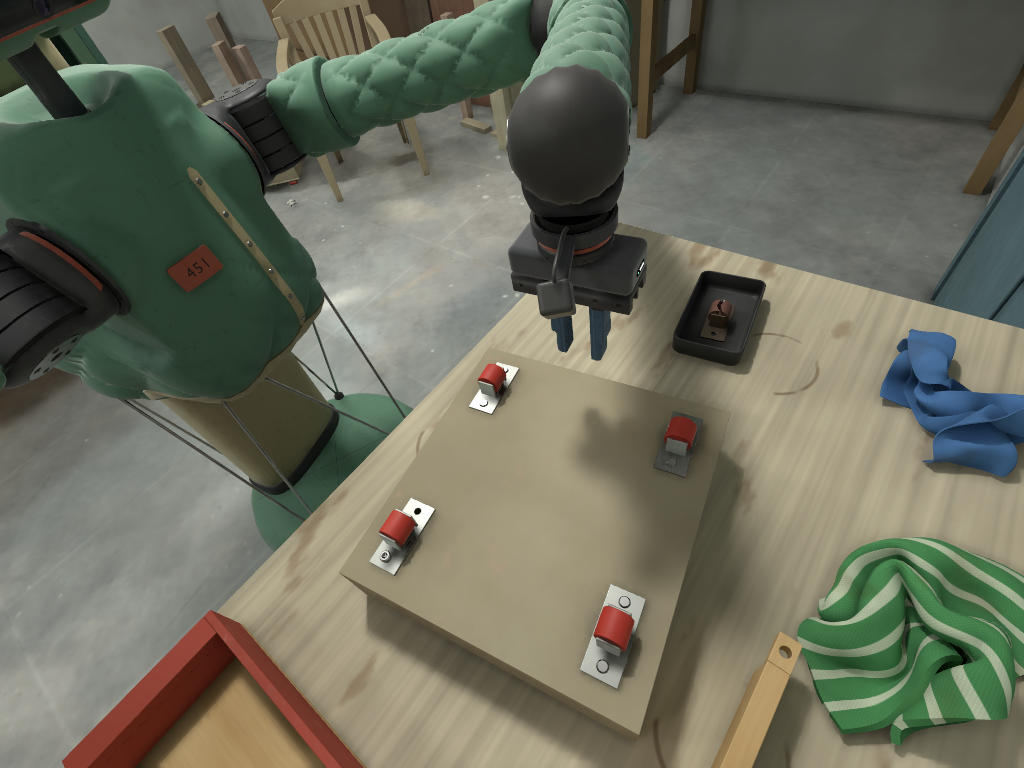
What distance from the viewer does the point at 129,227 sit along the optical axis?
26.05 inches

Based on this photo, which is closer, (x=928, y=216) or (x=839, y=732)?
(x=839, y=732)

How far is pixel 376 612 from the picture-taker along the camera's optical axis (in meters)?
0.53

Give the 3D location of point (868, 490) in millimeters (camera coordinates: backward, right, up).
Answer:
(-530, 378, -113)

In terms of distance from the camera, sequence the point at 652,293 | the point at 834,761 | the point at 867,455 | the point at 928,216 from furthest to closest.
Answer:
the point at 928,216, the point at 652,293, the point at 867,455, the point at 834,761

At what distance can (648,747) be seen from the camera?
1.389ft

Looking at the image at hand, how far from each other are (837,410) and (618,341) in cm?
28.0

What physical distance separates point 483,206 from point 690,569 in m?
2.25

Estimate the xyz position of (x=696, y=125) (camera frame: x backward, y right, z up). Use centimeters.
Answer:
(-263.7, 97.3, 136.4)

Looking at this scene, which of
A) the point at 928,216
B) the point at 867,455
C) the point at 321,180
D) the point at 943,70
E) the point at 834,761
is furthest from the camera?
the point at 321,180

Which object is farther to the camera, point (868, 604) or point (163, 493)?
point (163, 493)

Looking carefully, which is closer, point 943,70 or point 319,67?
point 319,67

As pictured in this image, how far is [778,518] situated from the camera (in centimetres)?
52.6

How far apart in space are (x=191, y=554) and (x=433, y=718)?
1.38 m

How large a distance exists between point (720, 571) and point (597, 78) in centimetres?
45.2

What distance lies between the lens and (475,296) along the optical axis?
203.9 cm

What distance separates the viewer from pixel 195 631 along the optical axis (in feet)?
1.59

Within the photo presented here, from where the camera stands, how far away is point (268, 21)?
15.833 ft

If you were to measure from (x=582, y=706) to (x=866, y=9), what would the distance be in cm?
308.9

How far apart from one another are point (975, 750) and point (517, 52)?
900 mm

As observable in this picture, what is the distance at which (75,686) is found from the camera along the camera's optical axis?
1.30 metres

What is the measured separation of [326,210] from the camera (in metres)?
2.68

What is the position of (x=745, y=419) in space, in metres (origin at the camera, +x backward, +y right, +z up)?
(-0.606, 0.283, -0.043)
